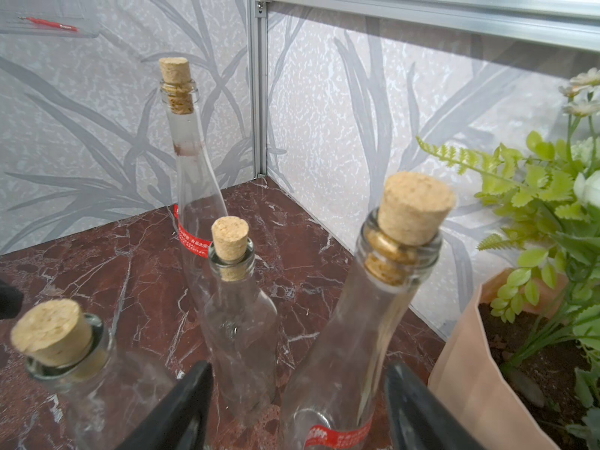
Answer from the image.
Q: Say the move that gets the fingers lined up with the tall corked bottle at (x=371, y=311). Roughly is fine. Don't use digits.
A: Thirty-one millimetres right, then seven millimetres up
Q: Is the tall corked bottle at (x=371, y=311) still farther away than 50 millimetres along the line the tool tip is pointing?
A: No
